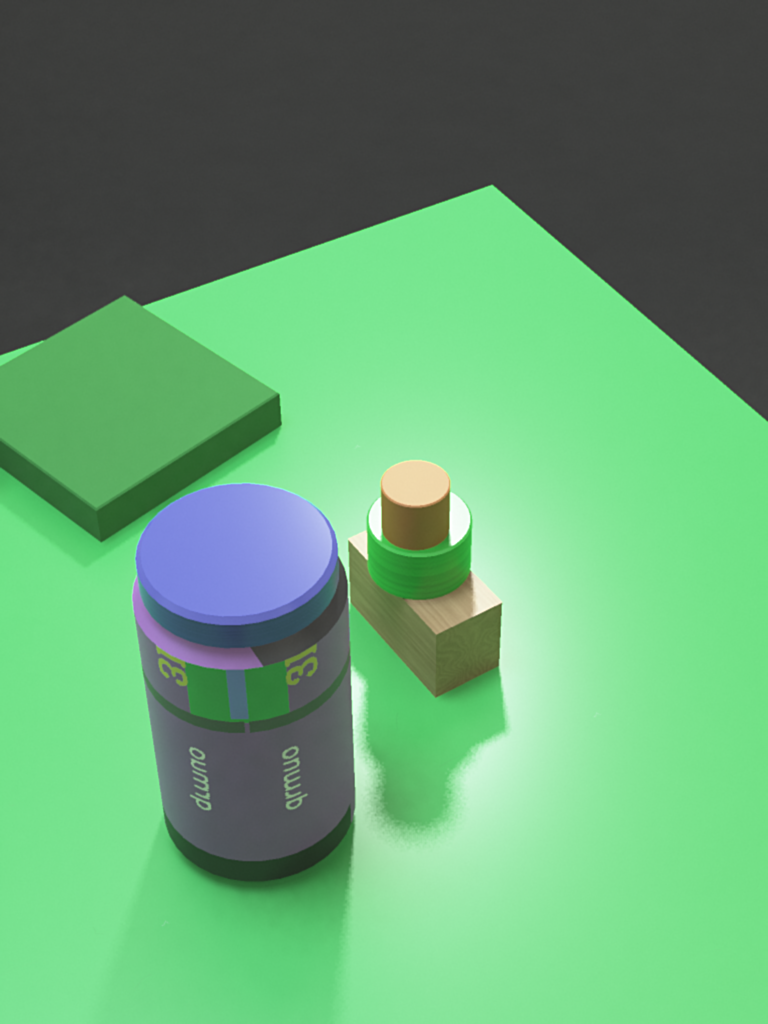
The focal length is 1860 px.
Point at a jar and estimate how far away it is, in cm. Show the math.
Pixel: (247, 679)
Opposite edges: (144, 685), (351, 678)
Size in the image = sqrt((351 - 144)**2 + (685 - 678)**2) = 207 px
Physical size ~ 7.2 cm
Distance from the camera = focal length * physical size / size in the image = 1860 * 7.2 / 207 = 64.7 cm
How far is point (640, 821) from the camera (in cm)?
71.3
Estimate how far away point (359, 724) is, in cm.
75.0
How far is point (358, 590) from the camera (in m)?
0.787
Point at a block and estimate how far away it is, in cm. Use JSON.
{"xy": [431, 627], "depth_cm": 73.7}
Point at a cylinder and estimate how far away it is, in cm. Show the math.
Pixel: (415, 505)
Opposite edges: (415, 460), (415, 549)
Size in the image = 549 - 460 = 89 px
Physical size ~ 3.5 cm
Distance from the camera = focal length * physical size / size in the image = 1860 * 3.5 / 89 = 73.1 cm
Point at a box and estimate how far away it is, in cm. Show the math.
Pixel: (124, 416)
Opposite edges: (14, 477), (211, 350)
Size in the image = sqrt((211 - 14)**2 + (477 - 350)**2) = 234 px
Physical size ~ 11.4 cm
Distance from the camera = focal length * physical size / size in the image = 1860 * 11.4 / 234 = 90.6 cm
